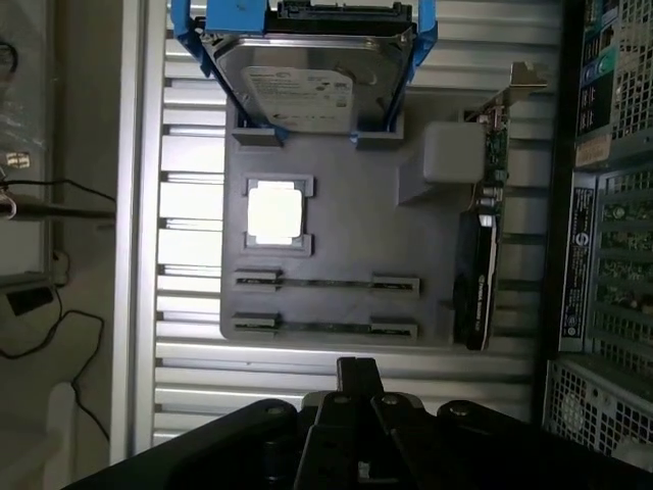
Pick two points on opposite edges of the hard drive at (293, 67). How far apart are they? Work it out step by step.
Physical size ~ 11.0 cm
Edges: (202, 67), (415, 67)
Size in pixels = 415 - 202 = 213 px
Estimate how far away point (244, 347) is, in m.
0.345
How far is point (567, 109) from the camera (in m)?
0.311
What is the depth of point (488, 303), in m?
0.254
